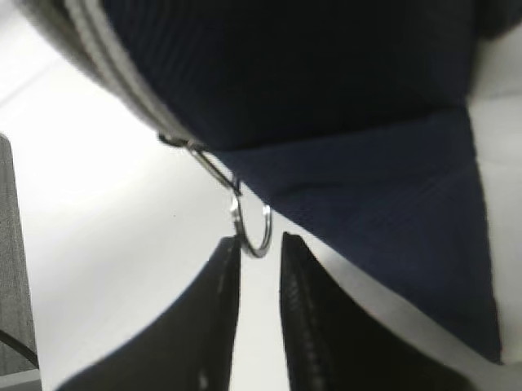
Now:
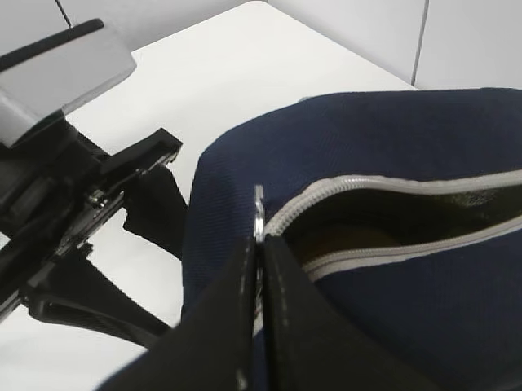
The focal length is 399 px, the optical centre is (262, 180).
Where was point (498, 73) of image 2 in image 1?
out of view
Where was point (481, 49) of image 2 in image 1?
out of view
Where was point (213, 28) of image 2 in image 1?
out of view
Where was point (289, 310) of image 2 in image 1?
on the gripper
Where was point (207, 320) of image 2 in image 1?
on the gripper
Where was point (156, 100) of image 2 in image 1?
out of view
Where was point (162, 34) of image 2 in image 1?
out of view
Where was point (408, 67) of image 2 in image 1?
out of view
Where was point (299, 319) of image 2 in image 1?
on the gripper
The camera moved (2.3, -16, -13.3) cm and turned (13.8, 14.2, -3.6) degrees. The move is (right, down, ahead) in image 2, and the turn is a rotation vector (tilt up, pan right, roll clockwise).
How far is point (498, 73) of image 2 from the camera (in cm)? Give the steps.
Same point in image 1: out of view, so can't triangulate
Depth by eye ≈ 44.0 cm
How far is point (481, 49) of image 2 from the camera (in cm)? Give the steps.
Same point in image 1: out of view, so can't triangulate
Depth by eye ≈ 44.4 cm
